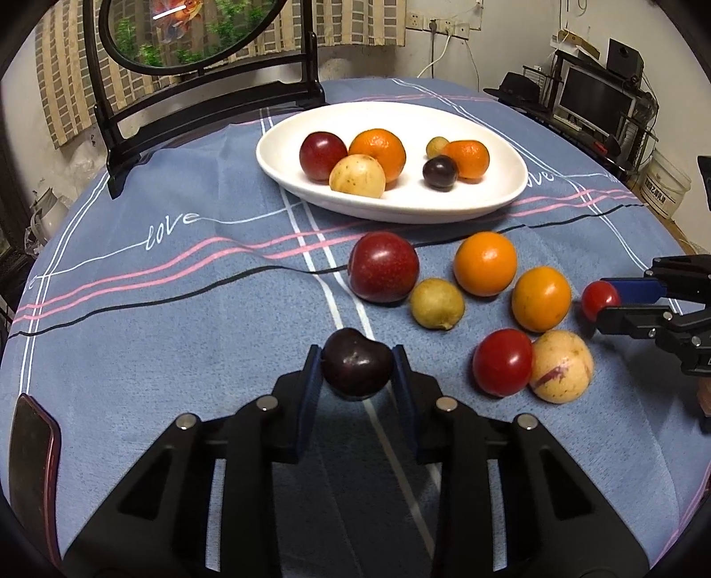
Question: the camera and the spot at pixel <548, 91> more than 0.56 m apart? True or false?
Answer: True

Question: Which one is less deep in the scene, the spot at pixel <135, 163> or the spot at pixel <161, 297>?
Answer: The spot at pixel <161, 297>

Question: the camera and the spot at pixel <378, 371> more than 0.2 m apart? True or false?
Answer: False

Question: I'd like to know which is nearer the camera: the spot at pixel <224, 285> or the spot at pixel <293, 137>.
Answer: The spot at pixel <224, 285>

